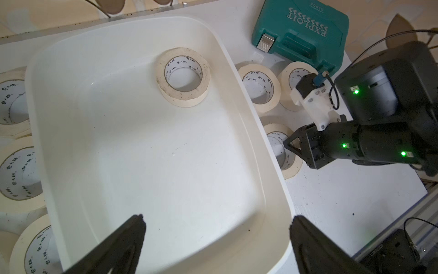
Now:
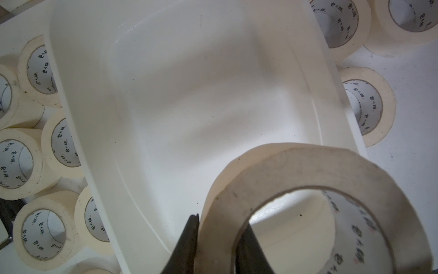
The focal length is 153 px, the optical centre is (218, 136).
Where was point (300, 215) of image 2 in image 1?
[249, 230]
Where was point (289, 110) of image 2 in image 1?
[236, 144]
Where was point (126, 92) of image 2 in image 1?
[95, 126]
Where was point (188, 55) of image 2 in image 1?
[157, 99]
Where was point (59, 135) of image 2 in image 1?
[9, 167]
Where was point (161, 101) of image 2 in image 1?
[130, 135]
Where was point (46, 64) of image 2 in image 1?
[8, 95]
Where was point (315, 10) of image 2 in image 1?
[249, 79]
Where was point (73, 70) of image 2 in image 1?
[48, 105]
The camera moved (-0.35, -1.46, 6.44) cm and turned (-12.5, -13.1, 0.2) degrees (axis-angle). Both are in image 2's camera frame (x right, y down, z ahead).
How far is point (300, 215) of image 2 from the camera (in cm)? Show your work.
Same point in image 1: (249, 230)
Lens distortion: small, but non-square pixels can throw off triangulation
Depth by eye ≈ 25.9 cm
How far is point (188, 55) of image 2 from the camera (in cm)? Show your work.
Same point in image 1: (157, 99)
Lens distortion: small, but non-square pixels can throw off triangulation
Depth by eye ≈ 27.6 cm
